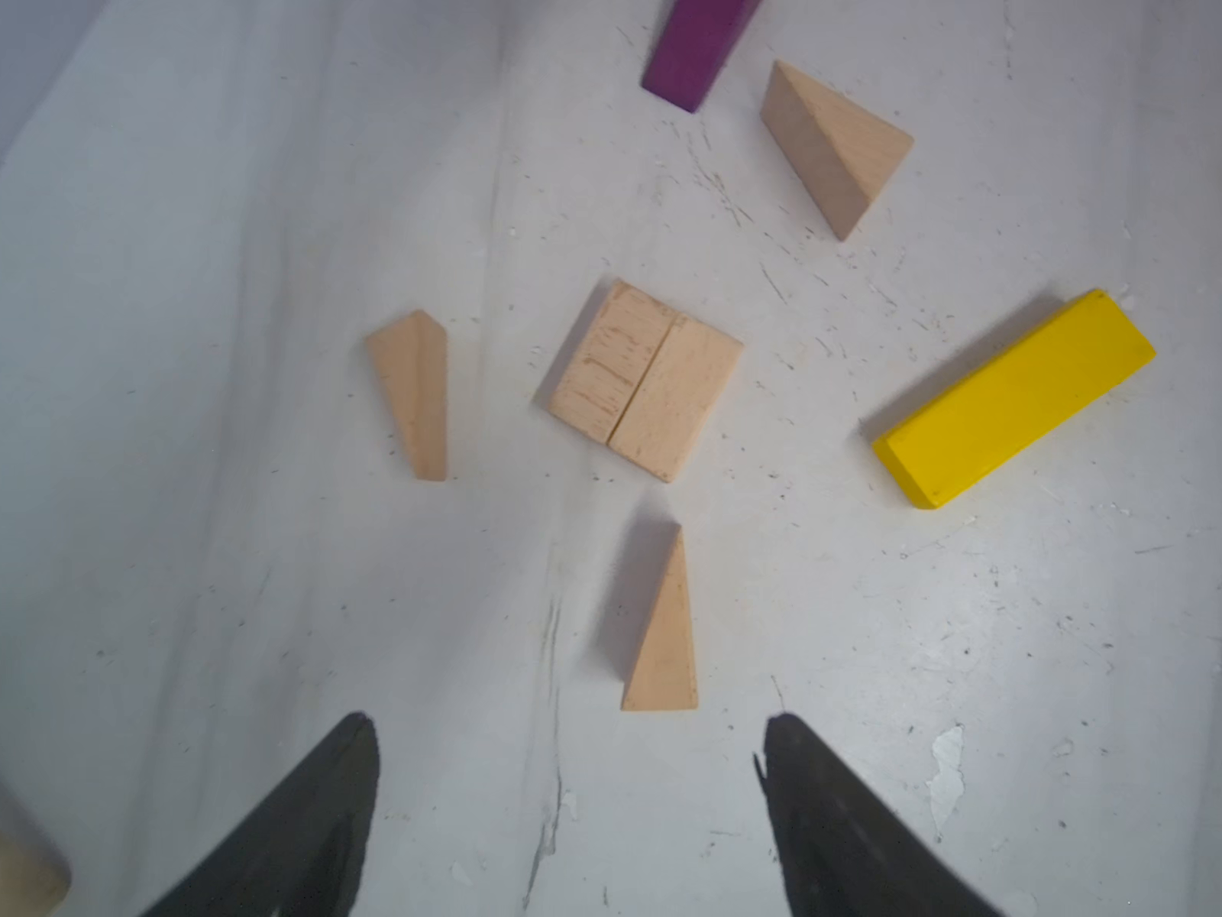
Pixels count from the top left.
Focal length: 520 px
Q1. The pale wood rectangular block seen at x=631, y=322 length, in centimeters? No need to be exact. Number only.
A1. 6

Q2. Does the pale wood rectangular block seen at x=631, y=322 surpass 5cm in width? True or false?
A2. False

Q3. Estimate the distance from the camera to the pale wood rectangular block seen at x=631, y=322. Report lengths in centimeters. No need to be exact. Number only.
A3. 21

